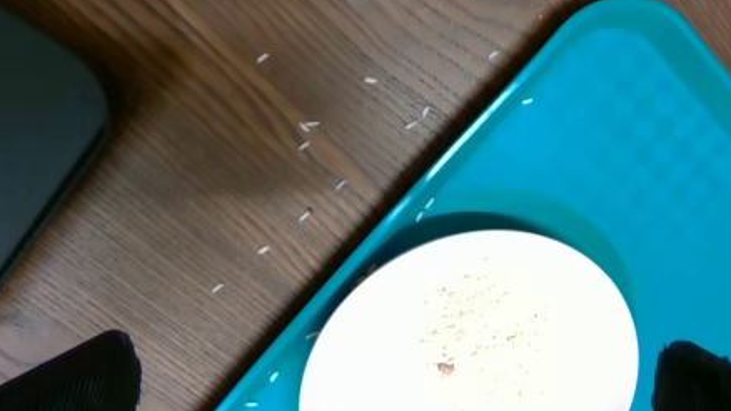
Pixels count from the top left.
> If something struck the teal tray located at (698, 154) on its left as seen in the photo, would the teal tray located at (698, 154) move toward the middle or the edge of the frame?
The edge
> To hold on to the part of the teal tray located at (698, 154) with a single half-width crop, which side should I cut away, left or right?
Left
